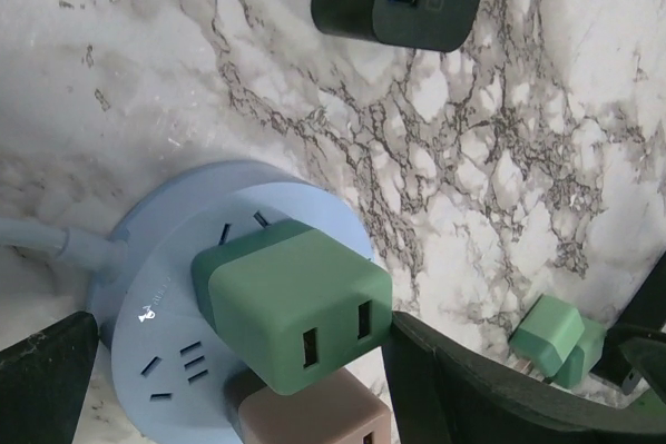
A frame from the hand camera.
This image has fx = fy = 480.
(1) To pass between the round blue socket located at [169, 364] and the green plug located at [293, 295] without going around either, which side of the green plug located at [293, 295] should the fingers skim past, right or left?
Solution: left
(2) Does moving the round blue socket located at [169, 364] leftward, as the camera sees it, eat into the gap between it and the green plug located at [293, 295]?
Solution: no
